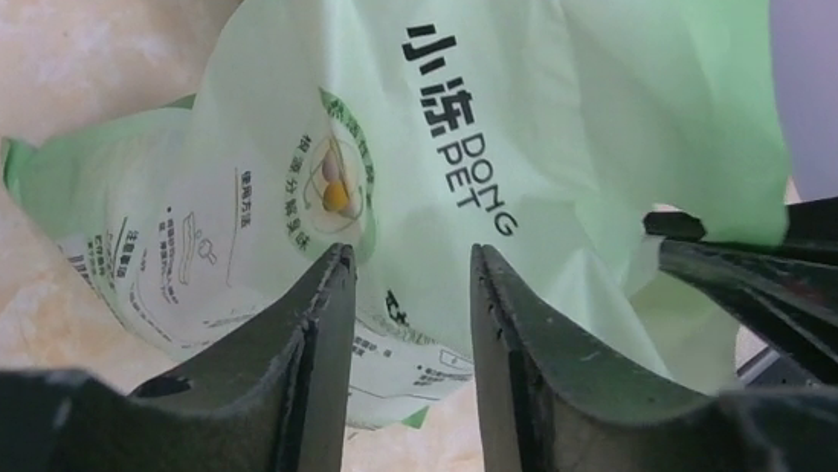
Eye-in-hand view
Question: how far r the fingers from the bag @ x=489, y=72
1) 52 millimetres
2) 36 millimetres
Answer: 1) 52 millimetres

